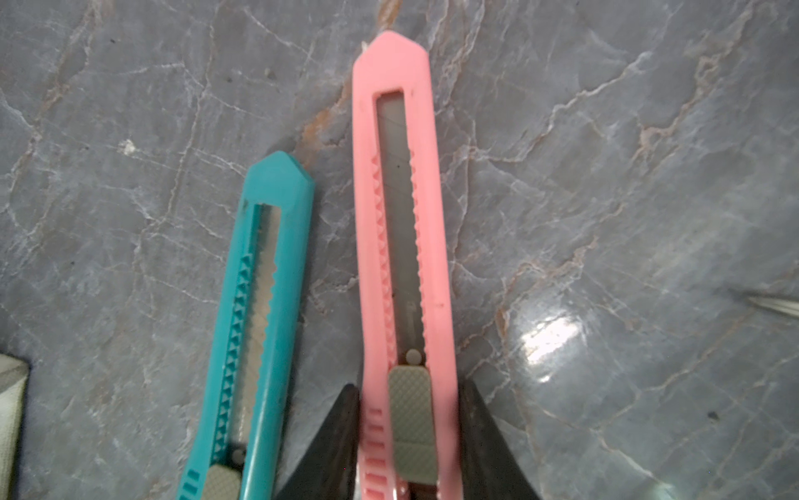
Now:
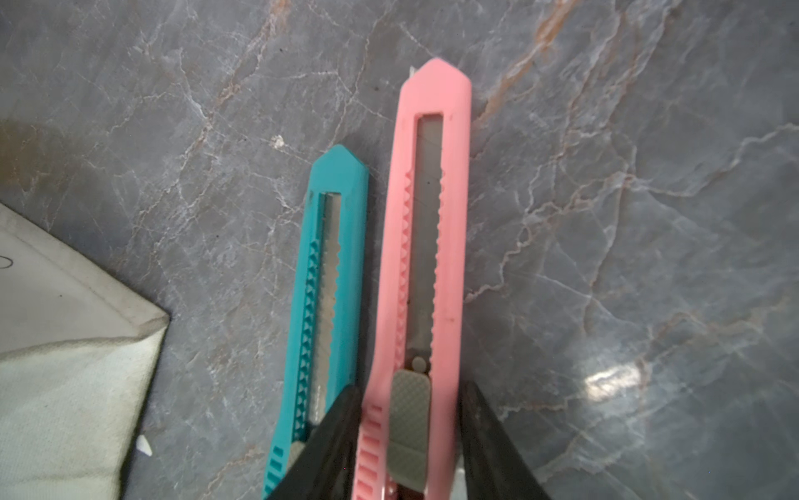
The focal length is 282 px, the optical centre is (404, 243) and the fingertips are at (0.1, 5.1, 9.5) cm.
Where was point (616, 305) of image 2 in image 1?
[475, 266]
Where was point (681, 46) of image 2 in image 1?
[500, 25]
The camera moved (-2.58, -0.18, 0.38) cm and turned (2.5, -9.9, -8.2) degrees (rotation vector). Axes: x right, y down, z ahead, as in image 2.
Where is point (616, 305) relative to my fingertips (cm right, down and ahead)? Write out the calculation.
Match in image 1: (475, 266)
Lens distortion: small
With the camera's turn undone = (475, 266) rotated by (-2.5, 9.9, 8.2) degrees = (525, 294)
Shift in x = 525 − 616 = -91 px
Pixels from centre = 525 − 404 = 121 px
Depth = (focal length × move right − pixels from centre × move ahead) ÷ shift = (282 × (-2.58) − 121 × 0.38) ÷ (-91) = (-727.56 − 45.98) ÷ (-91) = -773.54 ÷ (-91) = 8.5 cm
Right of the camera = (x − centre x) × depth ÷ focal length = (616 − 404) × 8.5 ÷ 282 = 6.4 cm
Down from the camera = (y − centre y) × depth ÷ focal length = (305 − 243) × 8.5 ÷ 282 = 1.9 cm
From the fingertips = (right, down, depth) − fingertips = (6.4, 1.9, 8.5) − (0.1, 5.1, 9.5) = (6.3, -3.2, -1.0) cm
Is that point where the fingertips would close? no
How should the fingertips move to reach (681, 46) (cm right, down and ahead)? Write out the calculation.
Match in image 1: (500, 25)
Lens distortion: small
With the camera's turn undone = (500, 25) rotated by (-2.5, 9.9, 8.2) degrees = (586, 46)
Shift in x = 586 − 681 = -95 px
Pixels from centre = 586 − 404 = 182 px
Depth = (focal length × move right − pixels from centre × move ahead) ÷ shift = (282 × (-2.58) − 182 × 0.38) ÷ (-95) = (-727.56 − 69.16) ÷ (-95) = -796.72 ÷ (-95) = 8.4 cm
Right of the camera ≈ 8.3 cm
Down from the camera ≈ -5.5 cm
From the fingertips = (right, down, depth) − fingertips = (8.3, -5.5, 8.4) − (0.1, 5.1, 9.5) = (8.2, -10.6, -1.1) cm
Is that point where the fingertips would close? no
